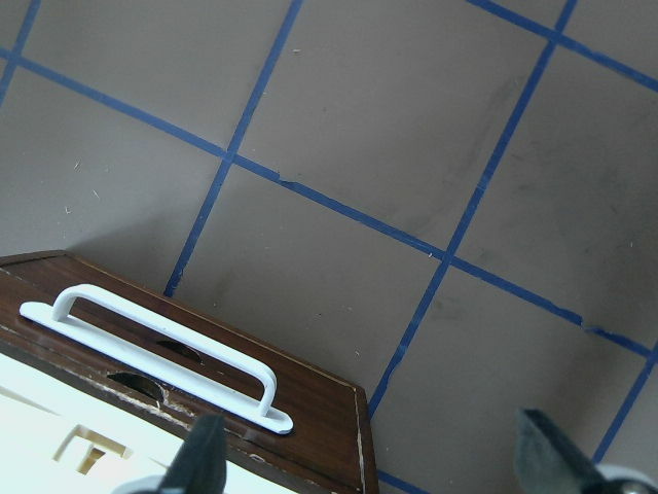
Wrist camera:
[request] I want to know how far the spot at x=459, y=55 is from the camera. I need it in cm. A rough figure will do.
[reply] 46 centimeters
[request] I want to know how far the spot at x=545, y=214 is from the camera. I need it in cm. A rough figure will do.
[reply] 48 centimeters
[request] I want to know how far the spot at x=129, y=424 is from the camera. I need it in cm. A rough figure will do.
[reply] 28 centimeters
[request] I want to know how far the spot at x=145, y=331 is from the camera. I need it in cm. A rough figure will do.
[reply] 38 centimeters
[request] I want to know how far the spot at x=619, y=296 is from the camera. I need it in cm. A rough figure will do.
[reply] 48 centimeters
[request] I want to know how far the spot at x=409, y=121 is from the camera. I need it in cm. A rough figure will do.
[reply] 47 centimeters
